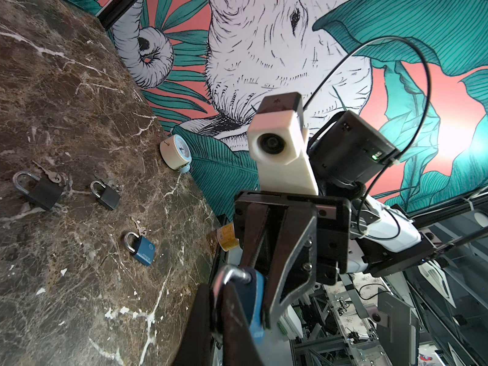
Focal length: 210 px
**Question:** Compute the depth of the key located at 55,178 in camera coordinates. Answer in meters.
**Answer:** 0.286

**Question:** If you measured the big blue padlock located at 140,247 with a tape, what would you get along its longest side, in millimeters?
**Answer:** 62

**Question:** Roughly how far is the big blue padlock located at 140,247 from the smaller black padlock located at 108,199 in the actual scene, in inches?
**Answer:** 3.7

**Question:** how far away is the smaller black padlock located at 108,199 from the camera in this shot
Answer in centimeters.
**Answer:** 33.8

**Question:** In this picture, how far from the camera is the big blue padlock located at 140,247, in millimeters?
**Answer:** 351

